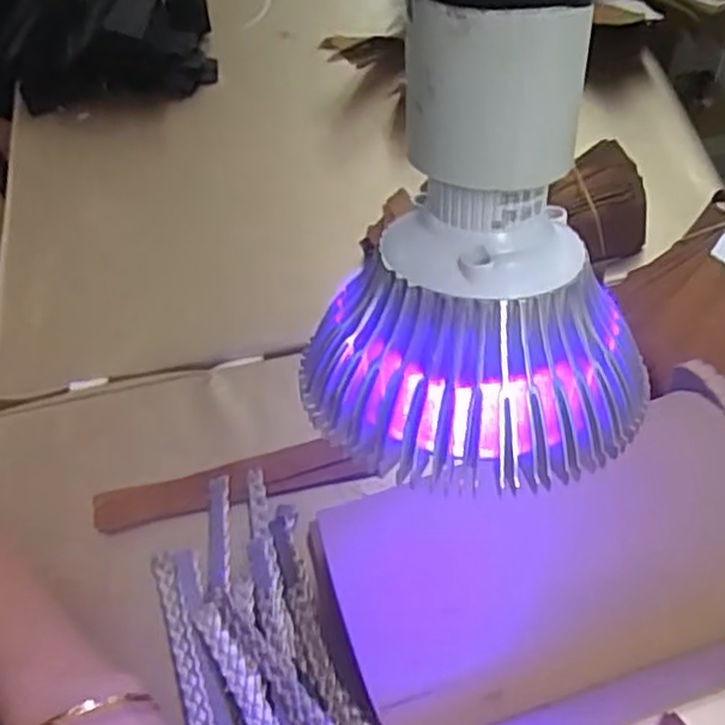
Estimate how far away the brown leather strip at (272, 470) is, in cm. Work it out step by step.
Endpoints: (92, 516), (356, 458)
Real size ~ 15.8 cm
Apparent size = sqrt((356 - 92)**2 + (516 - 458)**2) = 270 px
Focal length ~ 790 px
Distance from the camera = focal length * real size / apparent size = 790 * 15.8 / 270 = 46.2 cm
